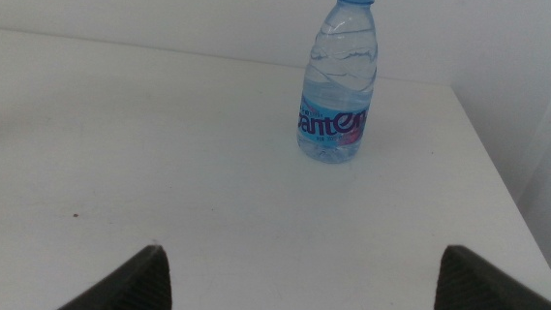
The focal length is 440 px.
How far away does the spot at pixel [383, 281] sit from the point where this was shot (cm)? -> 31.1 cm
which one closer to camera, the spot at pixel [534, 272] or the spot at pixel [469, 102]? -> the spot at pixel [534, 272]
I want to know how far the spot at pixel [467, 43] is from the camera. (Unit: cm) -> 60.5 cm
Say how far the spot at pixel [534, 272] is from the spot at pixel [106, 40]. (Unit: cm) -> 58.5 cm
